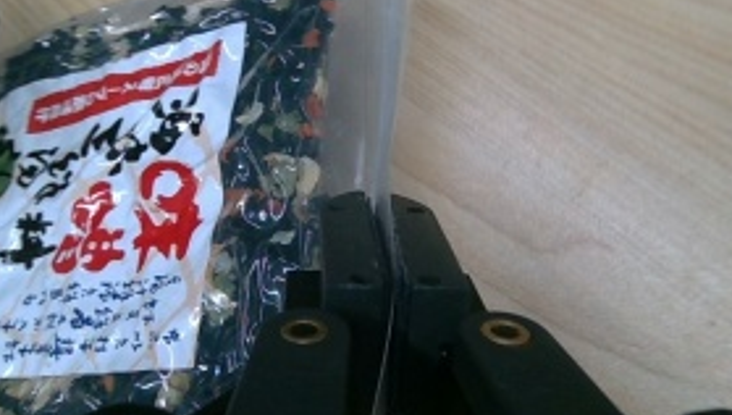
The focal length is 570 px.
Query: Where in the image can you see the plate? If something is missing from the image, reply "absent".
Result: absent
Query: Locate the bag with one point. If something is missing from the image, reply "absent".
Result: (95, 248)
